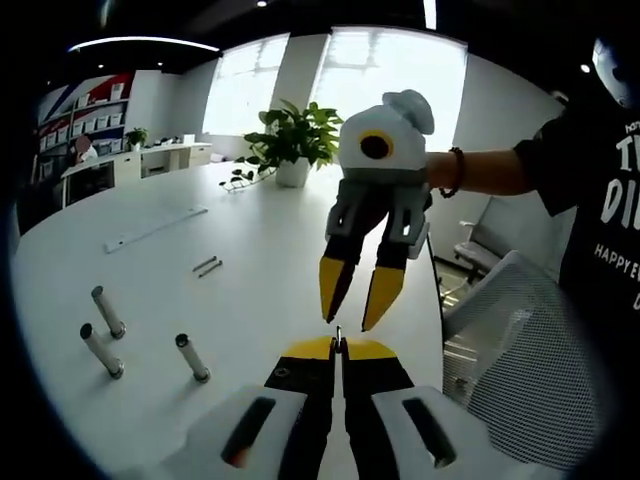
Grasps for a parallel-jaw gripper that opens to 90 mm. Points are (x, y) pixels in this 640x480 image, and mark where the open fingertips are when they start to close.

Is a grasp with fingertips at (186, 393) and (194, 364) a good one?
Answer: No

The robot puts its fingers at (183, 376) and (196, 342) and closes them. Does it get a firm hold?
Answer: Yes

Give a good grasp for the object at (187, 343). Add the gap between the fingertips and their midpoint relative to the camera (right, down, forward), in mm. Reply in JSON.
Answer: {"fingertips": [[176, 366], [208, 351]], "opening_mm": 37, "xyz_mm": [-124, 101, 134]}

